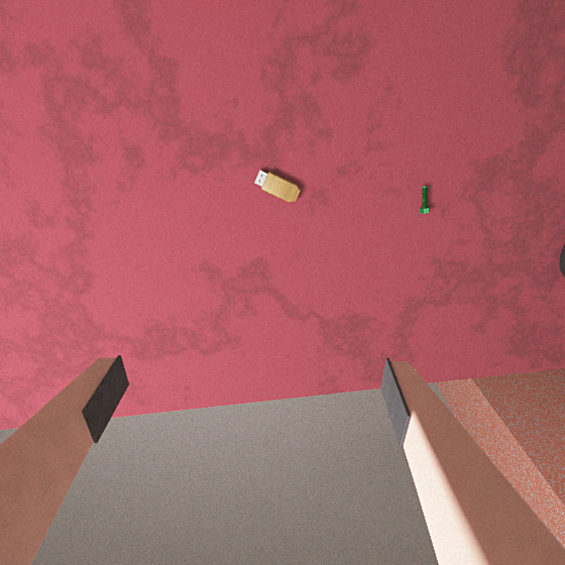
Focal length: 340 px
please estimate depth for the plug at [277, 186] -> Approximately 0.355 meters.
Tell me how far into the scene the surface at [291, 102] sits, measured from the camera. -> 0.330 meters or so.
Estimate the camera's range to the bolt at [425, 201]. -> Roughly 0.365 meters.
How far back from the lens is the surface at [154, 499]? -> It's roughly 1.833 meters from the lens.
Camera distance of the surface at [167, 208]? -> Roughly 0.374 meters from the viewpoint.
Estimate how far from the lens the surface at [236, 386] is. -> Close to 0.483 meters.
